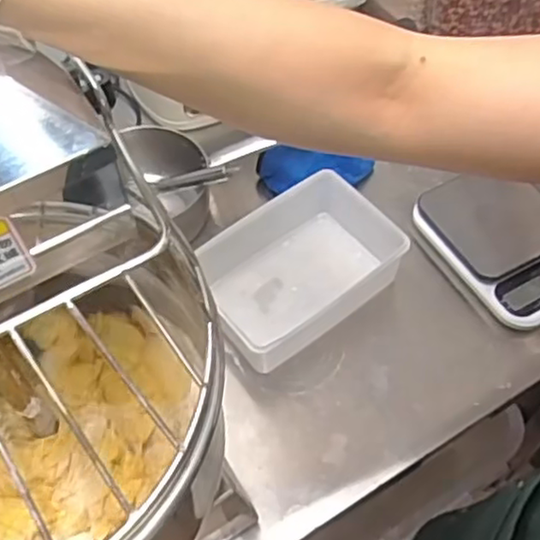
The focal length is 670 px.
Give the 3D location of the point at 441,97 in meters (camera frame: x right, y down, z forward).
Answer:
(0.086, -0.089, 0.346)

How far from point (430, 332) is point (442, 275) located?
72 millimetres

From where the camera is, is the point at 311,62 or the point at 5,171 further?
the point at 311,62

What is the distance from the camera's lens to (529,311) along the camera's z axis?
2.486 ft

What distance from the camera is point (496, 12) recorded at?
90.4 centimetres

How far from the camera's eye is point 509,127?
32.5cm

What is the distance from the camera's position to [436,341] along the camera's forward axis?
0.764 metres

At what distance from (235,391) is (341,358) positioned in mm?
123

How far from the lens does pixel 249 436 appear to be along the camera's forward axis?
2.314ft

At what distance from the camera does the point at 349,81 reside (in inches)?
13.76

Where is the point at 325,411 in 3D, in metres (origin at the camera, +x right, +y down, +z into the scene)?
(0.056, 0.149, 0.722)

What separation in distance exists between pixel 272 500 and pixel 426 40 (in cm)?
47.4

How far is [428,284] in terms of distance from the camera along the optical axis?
0.792m

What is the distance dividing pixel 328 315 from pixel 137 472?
28.3 centimetres

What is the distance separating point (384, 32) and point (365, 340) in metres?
0.464

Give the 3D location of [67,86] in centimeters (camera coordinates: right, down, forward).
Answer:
(-10.4, -9.4, 33.1)

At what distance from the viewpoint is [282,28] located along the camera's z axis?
338mm

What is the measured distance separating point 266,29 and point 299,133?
0.202 ft

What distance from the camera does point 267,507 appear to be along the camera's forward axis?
66.3 centimetres
